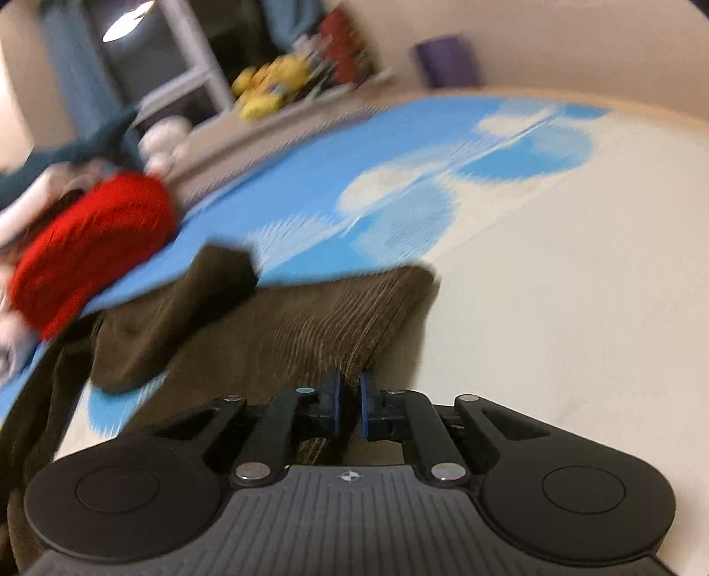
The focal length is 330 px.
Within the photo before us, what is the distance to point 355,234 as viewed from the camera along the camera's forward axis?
36.8 centimetres

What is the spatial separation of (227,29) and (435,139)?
75.62 inches

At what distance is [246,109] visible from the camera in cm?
108.9

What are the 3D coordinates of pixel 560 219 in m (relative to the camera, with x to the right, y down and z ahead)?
(0.187, -0.070, 0.251)

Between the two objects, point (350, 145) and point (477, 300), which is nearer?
point (477, 300)

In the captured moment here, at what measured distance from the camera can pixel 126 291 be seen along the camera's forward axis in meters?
0.604

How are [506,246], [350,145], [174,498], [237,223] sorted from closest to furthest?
1. [174,498]
2. [506,246]
3. [237,223]
4. [350,145]

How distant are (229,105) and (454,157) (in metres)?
1.875

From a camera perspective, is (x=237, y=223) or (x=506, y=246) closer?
(x=506, y=246)

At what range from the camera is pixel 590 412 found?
0.426ft

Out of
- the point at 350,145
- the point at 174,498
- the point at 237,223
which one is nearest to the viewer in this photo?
the point at 174,498

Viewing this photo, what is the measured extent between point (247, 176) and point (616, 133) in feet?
3.062

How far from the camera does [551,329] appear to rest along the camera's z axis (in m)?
0.179

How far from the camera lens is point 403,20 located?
1027 mm

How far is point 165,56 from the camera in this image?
4.625ft

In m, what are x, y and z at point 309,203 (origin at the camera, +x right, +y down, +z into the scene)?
(-0.067, -0.149, 0.511)

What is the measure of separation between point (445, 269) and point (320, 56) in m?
1.381

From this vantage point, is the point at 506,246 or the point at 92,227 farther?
the point at 92,227

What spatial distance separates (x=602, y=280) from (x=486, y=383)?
0.388 feet

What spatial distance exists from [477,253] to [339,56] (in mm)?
1272

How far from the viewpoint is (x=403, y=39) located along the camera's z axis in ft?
3.532

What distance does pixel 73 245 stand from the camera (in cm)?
59.3

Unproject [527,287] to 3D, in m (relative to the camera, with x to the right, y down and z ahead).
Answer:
(0.124, -0.007, 0.212)
